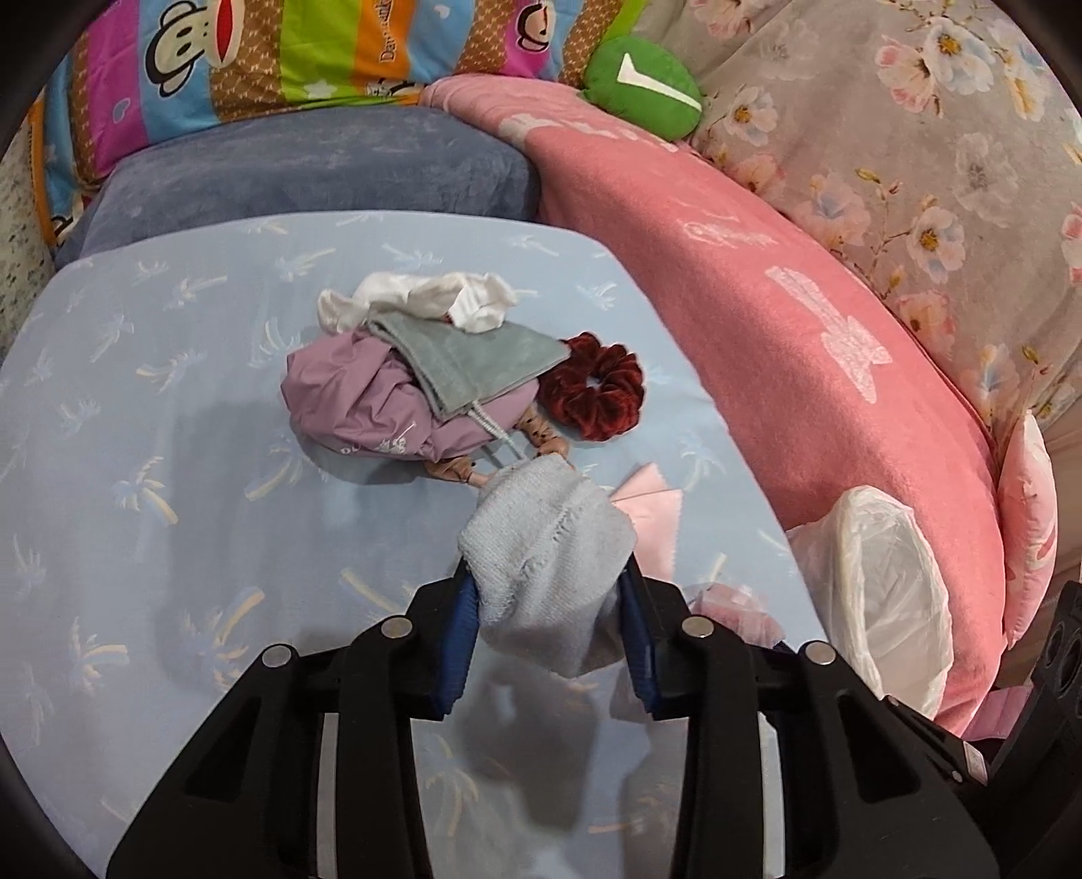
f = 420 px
Input: If a waterline drawn on the image rose steadily from its bottom edge, which of the dark red velvet scrunchie or the grey knitted sock seen at x=541, y=562 would it reach last?
Output: the dark red velvet scrunchie
Input: Would the dark red velvet scrunchie need a longer hook than the grey knitted sock seen at x=541, y=562 to pull it in to the camera?
Output: yes
Input: If the grey knitted sock seen at x=541, y=562 is ranked as less distant from the camera than the dark red velvet scrunchie, is that ranking wrong or correct?
Output: correct
